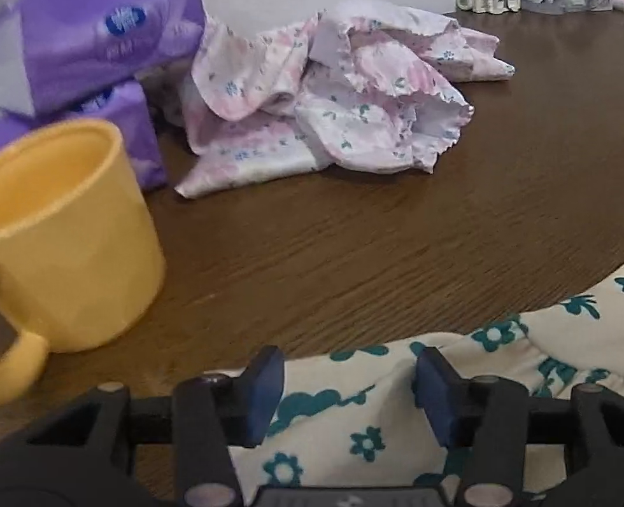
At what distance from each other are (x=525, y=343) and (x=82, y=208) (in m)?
0.18

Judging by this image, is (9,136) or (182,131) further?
(182,131)

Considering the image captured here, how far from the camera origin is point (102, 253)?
19.1 centimetres

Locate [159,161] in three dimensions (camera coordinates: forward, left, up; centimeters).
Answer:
(29.2, 10.0, 5.9)

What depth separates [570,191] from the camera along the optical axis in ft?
0.86

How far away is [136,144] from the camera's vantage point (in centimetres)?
27.4

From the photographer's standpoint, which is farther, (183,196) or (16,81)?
(183,196)

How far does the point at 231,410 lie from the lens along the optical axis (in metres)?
0.09

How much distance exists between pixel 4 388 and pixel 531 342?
211 mm

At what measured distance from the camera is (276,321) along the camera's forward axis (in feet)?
0.70

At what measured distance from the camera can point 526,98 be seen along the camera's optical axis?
1.206 ft

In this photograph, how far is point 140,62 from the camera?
26.3 centimetres

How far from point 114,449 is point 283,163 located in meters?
0.24

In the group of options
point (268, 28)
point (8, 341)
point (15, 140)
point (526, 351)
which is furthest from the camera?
point (268, 28)

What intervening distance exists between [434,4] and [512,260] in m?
0.54

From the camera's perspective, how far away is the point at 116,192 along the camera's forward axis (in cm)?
19.1

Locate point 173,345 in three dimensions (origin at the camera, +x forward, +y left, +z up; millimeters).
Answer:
(207, 63, -42)

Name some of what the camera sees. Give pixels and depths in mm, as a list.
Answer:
- yellow mug (53, 244): 171 mm
- brown table (415, 231): 250 mm
- crumpled pink floral garment (339, 98): 292 mm
